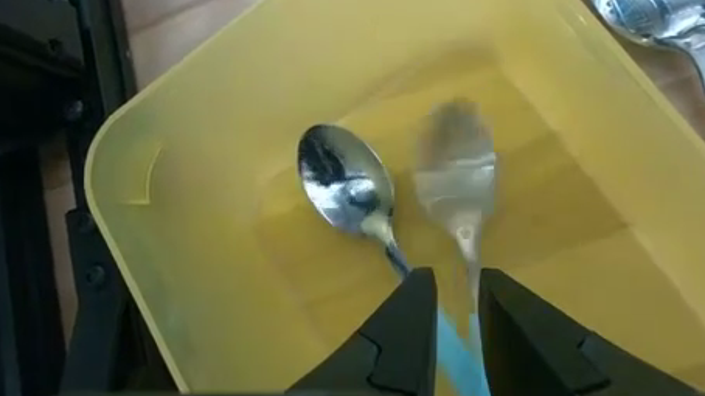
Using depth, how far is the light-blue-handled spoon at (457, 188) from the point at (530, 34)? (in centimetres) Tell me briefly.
About 6.0 centimetres apart.
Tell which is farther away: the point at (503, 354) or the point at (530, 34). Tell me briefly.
The more distant is the point at (530, 34).
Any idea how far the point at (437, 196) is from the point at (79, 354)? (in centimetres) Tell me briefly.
The distance is about 12.8 centimetres.
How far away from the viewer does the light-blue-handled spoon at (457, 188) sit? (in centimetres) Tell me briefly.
Its depth is about 16.5 centimetres.
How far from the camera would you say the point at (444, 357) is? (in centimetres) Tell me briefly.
Roughly 16.5 centimetres.
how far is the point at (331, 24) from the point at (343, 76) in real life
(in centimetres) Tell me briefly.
It comes to 3.0 centimetres.
